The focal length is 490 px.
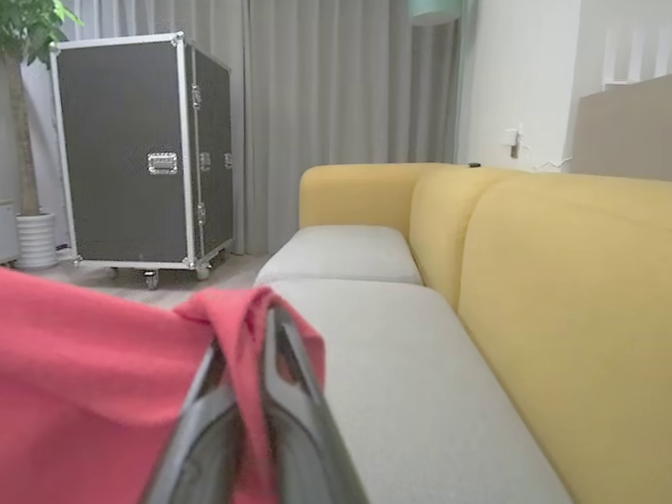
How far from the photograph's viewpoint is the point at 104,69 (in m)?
2.329

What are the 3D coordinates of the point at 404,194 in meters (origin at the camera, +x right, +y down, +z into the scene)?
(0.341, -0.294, 2.626)

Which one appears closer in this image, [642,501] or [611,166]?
[642,501]

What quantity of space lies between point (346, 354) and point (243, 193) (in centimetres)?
280.0

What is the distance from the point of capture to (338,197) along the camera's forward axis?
2.678 meters

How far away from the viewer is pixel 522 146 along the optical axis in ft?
6.600

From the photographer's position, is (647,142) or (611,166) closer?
(647,142)

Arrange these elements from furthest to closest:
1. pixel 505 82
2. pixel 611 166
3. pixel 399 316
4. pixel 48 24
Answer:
pixel 48 24
pixel 505 82
pixel 611 166
pixel 399 316

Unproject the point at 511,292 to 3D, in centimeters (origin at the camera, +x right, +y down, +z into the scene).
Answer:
(33.1, 7.9, 100.2)

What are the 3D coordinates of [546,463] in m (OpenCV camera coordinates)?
(0.262, 0.267, 0.642)

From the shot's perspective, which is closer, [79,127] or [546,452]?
[546,452]

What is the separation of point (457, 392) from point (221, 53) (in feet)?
10.515

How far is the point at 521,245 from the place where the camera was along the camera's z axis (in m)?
0.983

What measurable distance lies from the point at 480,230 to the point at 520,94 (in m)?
1.021

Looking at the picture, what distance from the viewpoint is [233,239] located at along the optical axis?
3484 millimetres

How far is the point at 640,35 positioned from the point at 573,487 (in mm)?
1325

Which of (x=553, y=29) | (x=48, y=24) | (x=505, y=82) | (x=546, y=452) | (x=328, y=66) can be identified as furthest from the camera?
(x=328, y=66)

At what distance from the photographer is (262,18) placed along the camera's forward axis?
10.993ft

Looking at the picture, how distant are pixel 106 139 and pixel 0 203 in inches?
29.93

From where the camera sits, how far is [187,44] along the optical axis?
2.341 metres

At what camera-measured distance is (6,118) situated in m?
3.007

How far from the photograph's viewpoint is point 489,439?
668 mm

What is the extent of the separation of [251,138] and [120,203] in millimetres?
1273
